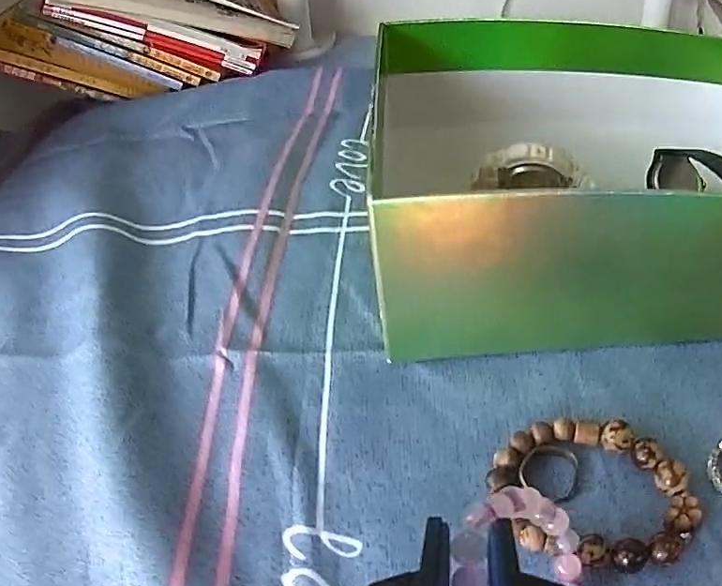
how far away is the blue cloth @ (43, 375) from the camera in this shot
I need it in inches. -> 9.6 inches
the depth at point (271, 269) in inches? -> 10.7 inches
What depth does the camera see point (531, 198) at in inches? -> 6.5 inches
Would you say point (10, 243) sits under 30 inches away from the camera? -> yes
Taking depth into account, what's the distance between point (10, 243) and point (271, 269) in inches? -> 8.4 inches
